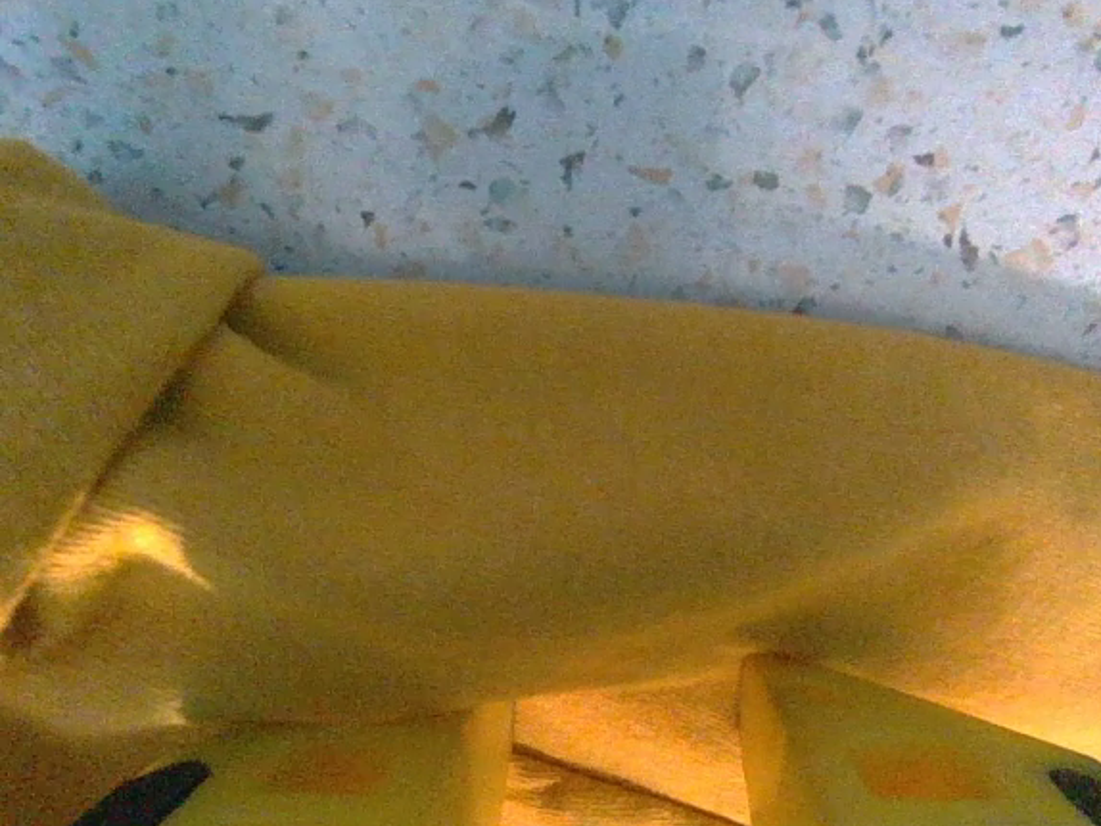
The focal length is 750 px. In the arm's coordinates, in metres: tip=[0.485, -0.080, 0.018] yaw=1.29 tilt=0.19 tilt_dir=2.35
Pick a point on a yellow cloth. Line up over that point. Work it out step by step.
Yellow cloth: at (296, 499)
Going straight down, the gripper lands at: (623, 690)
Gap right in the picture ≈ -0.031 m
Gap up in the picture ≈ 0.034 m
Picture right, in the arm's axes = (cos(yaw), sin(yaw)) = (cos(1.29), sin(1.29)) = (0.277, 0.961)
Picture up, in the arm's axes = (-sin(yaw), cos(yaw)) = (-0.961, 0.277)
Move = gap right × picture right + gap up × picture up = -0.031 × (0.277, 0.961) + 0.034 × (-0.961, 0.277) = (-0.041, -0.020) m
New position = tip + move = (0.485, -0.080) + (-0.041, -0.020) = (0.444, -0.100) m
Distance to move = √((-0.041)² + (-0.020)²) = 0.046 m
Lined up already (within 0.02 m)? 0.046 ≥ 0.02, so no
